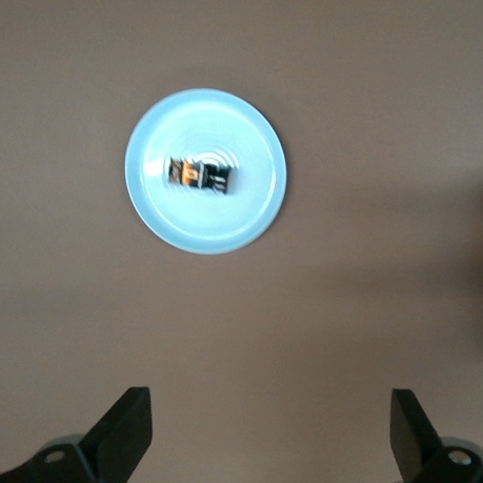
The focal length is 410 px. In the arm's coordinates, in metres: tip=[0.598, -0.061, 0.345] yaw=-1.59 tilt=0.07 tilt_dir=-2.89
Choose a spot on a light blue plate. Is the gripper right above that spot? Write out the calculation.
Light blue plate: at (201, 125)
Where the gripper would land: (283, 264)
Offset right in the picture: about -0.090 m
Offset up in the picture: about 0.167 m
Picture right, in the arm's axes = (cos(yaw), sin(yaw)) = (cos(-1.59), sin(-1.59)) = (-0.019, -1.000)
Picture up, in the arm's axes = (-sin(yaw), cos(yaw)) = (1.000, -0.019)
Move = offset right * picture right + offset up * picture up = -0.090 * (-0.019, -1.000) + 0.167 * (1.000, -0.019) = (0.169, 0.087) m
Goal = tip + move = (0.598, -0.061) + (0.169, 0.087) = (0.767, 0.026) m
Distance to move = sqrt(0.169^2 + 0.087^2) = 0.190 m
Lined up (within 0.02 m)? 0.190 >= 0.02, so no
